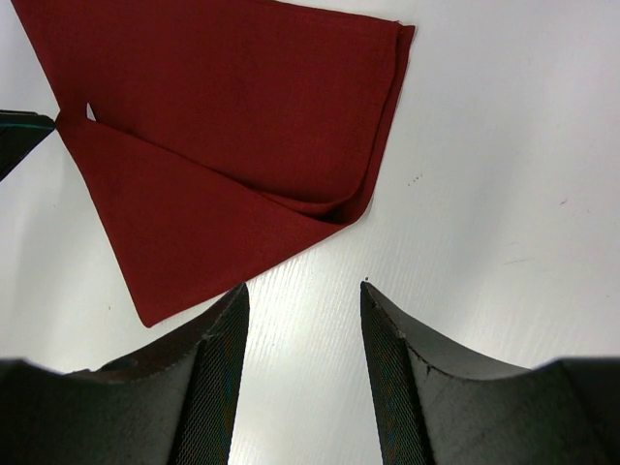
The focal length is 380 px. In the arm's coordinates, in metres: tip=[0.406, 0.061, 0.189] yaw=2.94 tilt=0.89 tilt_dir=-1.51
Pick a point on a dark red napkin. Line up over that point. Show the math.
Dark red napkin: pixel (231, 150)
Where the gripper would land: (370, 253)
Offset right in the image ~ -0.130 m
Offset up in the image ~ 0.095 m
Image right, in the arm's axes = (cos(yaw), sin(yaw)) = (cos(2.94), sin(2.94)) = (-0.980, 0.200)
Image up, in the arm's axes = (-sin(yaw), cos(yaw)) = (-0.200, -0.980)
Move = offset right * image right + offset up * image up = -0.130 * (-0.980, 0.200) + 0.095 * (-0.200, -0.980) = (0.108, -0.119) m
Target = tip + move = (0.406, 0.061) + (0.108, -0.119) = (0.514, -0.058) m
Distance to move = sqrt(0.108**2 + (-0.119)**2) = 0.161 m
Lined up before the move (within 0.02 m)? 0.161 >= 0.02, so no
